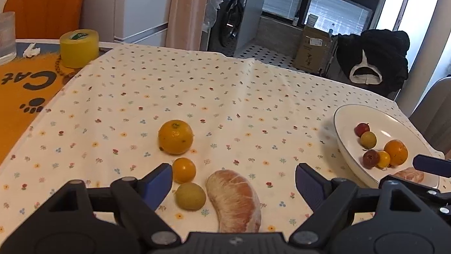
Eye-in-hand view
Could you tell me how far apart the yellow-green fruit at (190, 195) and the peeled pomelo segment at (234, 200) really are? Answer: 4.1 cm
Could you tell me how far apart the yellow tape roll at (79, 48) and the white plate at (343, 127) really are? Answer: 46.7 cm
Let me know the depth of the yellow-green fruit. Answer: 20.3 cm
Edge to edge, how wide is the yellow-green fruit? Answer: 2.9 cm
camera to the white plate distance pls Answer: 35.2 cm
